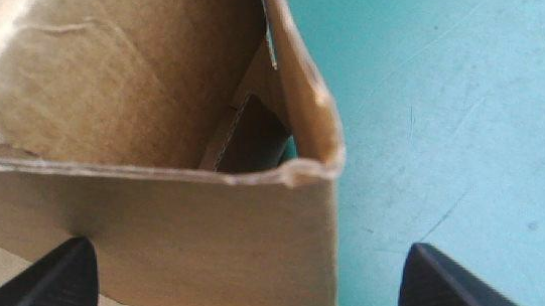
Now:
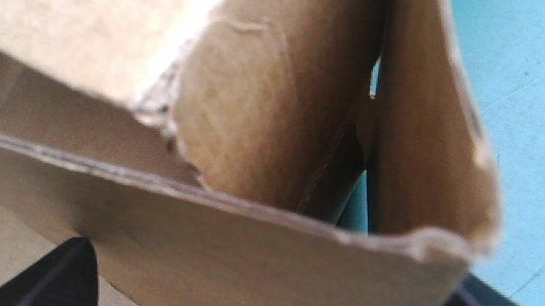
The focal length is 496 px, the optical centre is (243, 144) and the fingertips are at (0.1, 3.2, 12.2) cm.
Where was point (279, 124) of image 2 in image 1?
[139, 105]
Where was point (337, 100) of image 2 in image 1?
[218, 75]
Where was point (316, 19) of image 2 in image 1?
[159, 9]
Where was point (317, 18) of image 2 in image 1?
[160, 8]
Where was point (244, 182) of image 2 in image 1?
[104, 159]
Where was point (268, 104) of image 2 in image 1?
[116, 89]
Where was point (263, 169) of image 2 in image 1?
[128, 146]
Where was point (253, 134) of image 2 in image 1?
[102, 117]
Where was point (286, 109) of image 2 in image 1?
[145, 91]
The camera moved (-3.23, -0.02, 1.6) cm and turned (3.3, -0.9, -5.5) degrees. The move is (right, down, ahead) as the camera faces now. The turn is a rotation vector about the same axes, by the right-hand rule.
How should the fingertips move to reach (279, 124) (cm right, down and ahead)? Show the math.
Match in image 1: (139, 105)
Lens distortion: small
With the camera's turn undone = (139, 105) rotated by (-3.3, 0.9, 5.5) degrees = (150, 124)
Disparity in x = 150 - 279 = -129 px
Pixels from centre = 150 - 243 = -93 px
Depth = (focal length × move right - pixels from centre × move ahead) / disparity = (496 × (-3.23) - (-93) × 1.6) / (-129) = (-1602.08 - (-148.8)) / (-129) = -1453.28 / (-129) = 11.3 cm
Right of the camera = (x - centre x) × depth / focal length = (279 - 243) × 11.3 / 496 = 0.8 cm
Down from the camera = (y - centre y) × depth / focal length = (124 - 144) × 11.3 / 496 = -0.5 cm
From the fingertips = (right, down, depth) - fingertips = (0.8, -0.5, 11.3) - (0.1, 3.2, 12.2) = (0.7, -3.7, -0.9) cm
Would the fingertips close on that exact spot? no
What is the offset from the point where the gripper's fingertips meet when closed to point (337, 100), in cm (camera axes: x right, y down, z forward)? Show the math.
Match in image 1: (218, 75)
Lens distortion: small
With the camera's turn undone = (218, 75) rotated by (-3.3, 0.9, 5.5) degrees = (231, 102)
Disparity in x = 231 - 337 = -106 px
Pixels from centre = 231 - 243 = -12 px
Depth = (focal length × move right - pixels from centre × move ahead) / disparity = (496 × (-3.23) - (-12) × 1.6) / (-106) = (-1602.08 - (-19.2)) / (-106) = -1582.88 / (-106) = 14.9 cm
Right of the camera = (x - centre x) × depth / focal length = (337 - 243) × 14.9 / 496 = 2.8 cm
Down from the camera = (y - centre y) × depth / focal length = (100 - 144) × 14.9 / 496 = -1.3 cm
From the fingertips = (right, down, depth) - fingertips = (2.8, -1.3, 14.9) - (0.1, 3.2, 12.2) = (2.7, -4.5, 2.7) cm
Would the fingertips close on that exact spot? no
